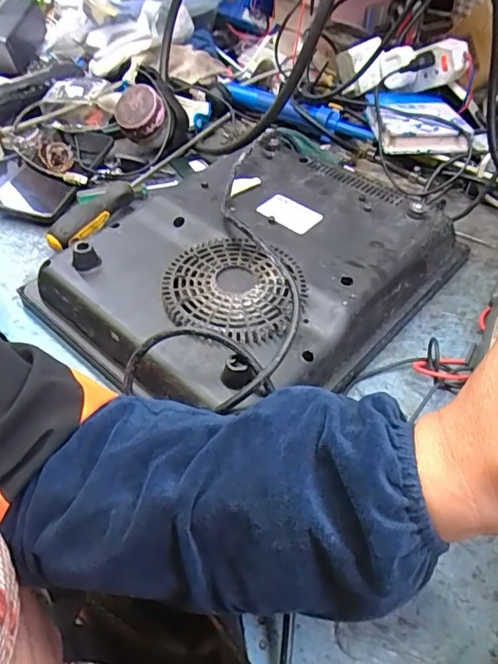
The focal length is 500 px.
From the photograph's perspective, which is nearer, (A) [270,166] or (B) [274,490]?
(B) [274,490]

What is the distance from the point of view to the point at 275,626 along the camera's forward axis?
0.30m

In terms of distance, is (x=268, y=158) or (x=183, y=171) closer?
(x=268, y=158)

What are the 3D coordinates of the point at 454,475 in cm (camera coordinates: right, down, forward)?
(8.6, 6.0, 21.2)

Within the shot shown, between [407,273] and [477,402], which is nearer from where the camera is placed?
[477,402]

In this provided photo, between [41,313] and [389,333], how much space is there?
30.9cm

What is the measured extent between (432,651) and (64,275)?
1.253ft

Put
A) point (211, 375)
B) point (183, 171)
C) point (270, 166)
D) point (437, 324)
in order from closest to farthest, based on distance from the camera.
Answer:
point (211, 375), point (437, 324), point (270, 166), point (183, 171)

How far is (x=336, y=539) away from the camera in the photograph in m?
0.22

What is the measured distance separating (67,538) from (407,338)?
0.32m

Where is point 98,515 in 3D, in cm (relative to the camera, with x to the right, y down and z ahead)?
(-7.7, 9.4, 25.9)

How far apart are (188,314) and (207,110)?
1.359ft

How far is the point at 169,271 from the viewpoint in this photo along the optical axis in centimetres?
42.8

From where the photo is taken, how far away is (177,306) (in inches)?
15.61

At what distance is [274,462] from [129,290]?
246 millimetres

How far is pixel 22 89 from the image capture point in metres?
0.65

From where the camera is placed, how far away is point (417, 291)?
0.47 m

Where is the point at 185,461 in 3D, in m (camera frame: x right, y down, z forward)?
(-0.033, 0.067, 0.263)

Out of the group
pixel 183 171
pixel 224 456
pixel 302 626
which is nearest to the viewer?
pixel 224 456

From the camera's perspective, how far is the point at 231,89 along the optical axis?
2.278 feet

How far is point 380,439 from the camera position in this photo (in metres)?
0.22

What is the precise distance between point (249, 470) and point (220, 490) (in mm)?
18

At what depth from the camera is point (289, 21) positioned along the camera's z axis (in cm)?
73.1
